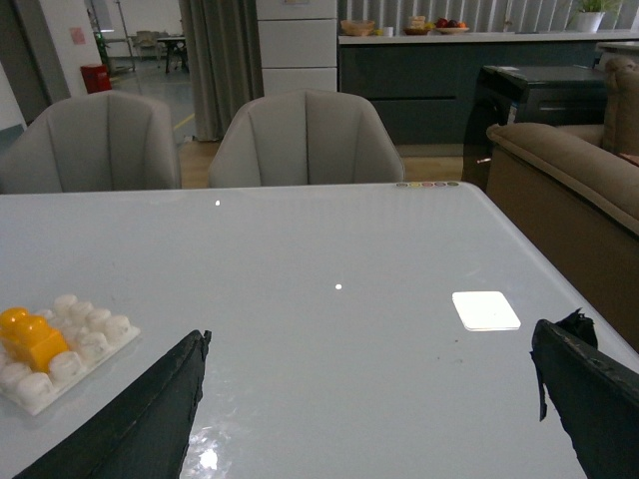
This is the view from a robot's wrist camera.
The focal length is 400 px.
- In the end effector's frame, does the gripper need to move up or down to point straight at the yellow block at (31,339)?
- down
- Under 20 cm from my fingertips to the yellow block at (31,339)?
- no
